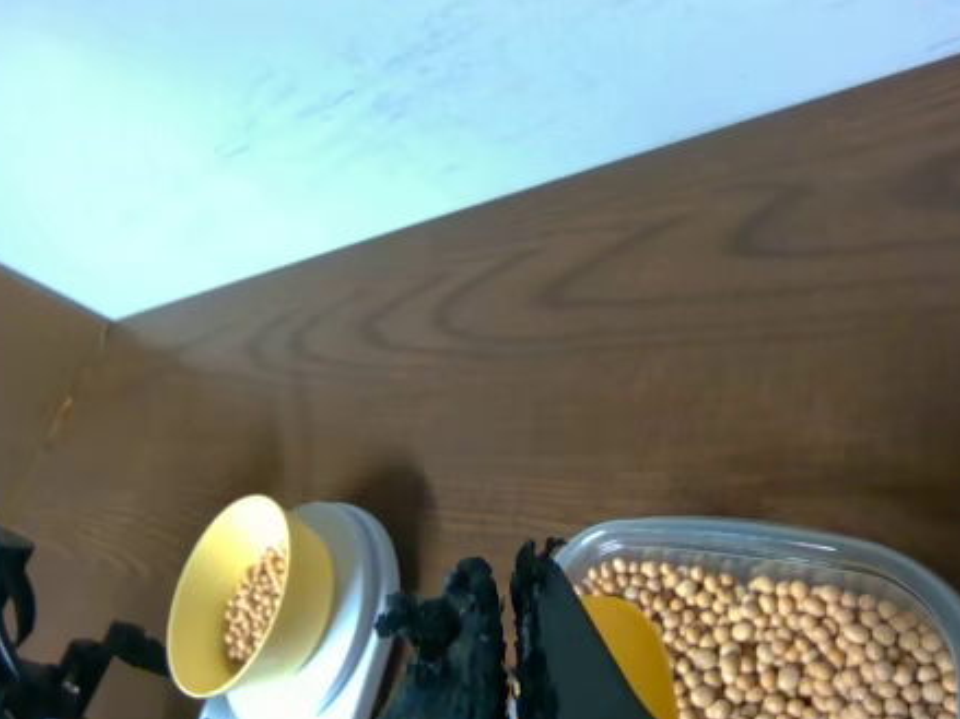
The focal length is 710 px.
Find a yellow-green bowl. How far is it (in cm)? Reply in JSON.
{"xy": [254, 527], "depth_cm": 47.0}
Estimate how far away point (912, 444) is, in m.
0.298
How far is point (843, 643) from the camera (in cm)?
24.3
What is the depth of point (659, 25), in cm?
40.2
